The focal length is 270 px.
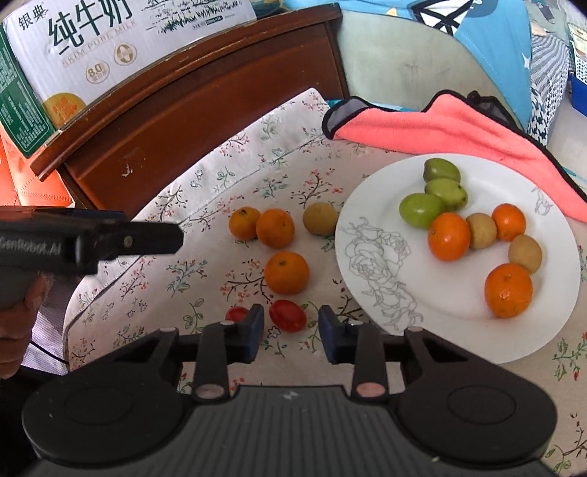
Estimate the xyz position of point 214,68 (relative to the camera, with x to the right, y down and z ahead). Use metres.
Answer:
(-0.096, -0.228, 0.285)

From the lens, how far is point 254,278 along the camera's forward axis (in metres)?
0.219

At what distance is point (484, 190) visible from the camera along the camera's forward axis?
197 millimetres

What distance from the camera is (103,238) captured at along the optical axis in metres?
0.097

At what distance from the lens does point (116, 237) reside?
0.111 metres

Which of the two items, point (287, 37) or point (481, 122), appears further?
point (287, 37)

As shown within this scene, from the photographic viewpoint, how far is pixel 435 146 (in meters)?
0.248

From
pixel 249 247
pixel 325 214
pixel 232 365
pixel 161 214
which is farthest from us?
pixel 161 214

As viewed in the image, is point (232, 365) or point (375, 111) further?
point (375, 111)

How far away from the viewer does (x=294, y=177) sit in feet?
0.973

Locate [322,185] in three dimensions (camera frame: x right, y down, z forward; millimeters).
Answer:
(33, -62, 271)

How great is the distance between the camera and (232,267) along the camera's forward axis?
23.4 cm

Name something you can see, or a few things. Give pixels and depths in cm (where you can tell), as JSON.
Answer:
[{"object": "brown fruit", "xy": [320, 218], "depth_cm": 21.6}, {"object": "dark wooden headboard", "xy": [191, 102], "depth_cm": 29.5}, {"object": "white plate", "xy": [374, 235], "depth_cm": 19.9}, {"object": "pink cloth", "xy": [441, 127], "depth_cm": 24.1}, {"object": "milk carton box", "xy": [91, 48]}]

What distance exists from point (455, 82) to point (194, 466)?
1.362 feet

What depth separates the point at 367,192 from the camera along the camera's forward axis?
0.229 meters

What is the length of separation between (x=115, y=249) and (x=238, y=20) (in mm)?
404

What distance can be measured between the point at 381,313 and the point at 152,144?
31.4cm

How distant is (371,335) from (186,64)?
33.0cm
